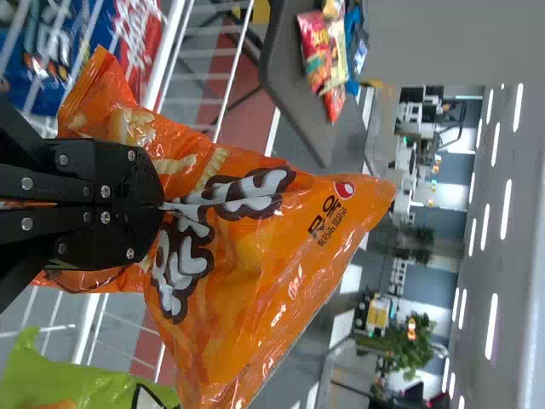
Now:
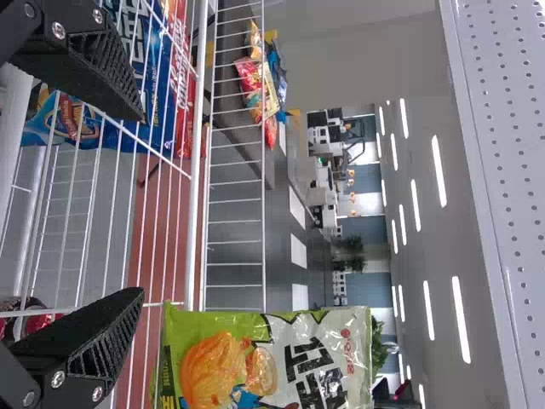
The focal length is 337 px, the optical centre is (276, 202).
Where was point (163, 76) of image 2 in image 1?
[105, 15]
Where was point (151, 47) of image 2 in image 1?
out of view
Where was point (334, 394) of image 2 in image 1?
out of view
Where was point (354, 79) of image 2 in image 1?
[455, 52]
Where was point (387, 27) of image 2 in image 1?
out of view
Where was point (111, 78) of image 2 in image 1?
moved
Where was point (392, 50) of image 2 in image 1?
[515, 18]
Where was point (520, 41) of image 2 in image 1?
out of view
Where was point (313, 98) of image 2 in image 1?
[401, 70]
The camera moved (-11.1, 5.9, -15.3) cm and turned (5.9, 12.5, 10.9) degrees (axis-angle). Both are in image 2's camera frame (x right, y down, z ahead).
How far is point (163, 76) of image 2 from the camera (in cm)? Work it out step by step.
In image 1: (105, 15)
Lens distortion: small
Corrected for the turn = (105, 15) rotated by (-5.9, -12.5, -10.9) degrees = (-23, 78)
Shift in x = -23 - 163 = -186 px
Pixels from centre = -23 - 276 = -299 px
Depth = (focal length * move right - pixels from centre * move ahead) / shift = (337 * (-11.1) - (-299) * (-15.3)) / (-186) = (-3740.7 - 4574.7) / (-186) = -8315.4 / (-186) = 44.7 cm
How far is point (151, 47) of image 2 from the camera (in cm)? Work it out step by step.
In image 1: out of view, so can't triangulate
Depth: about 42.7 cm
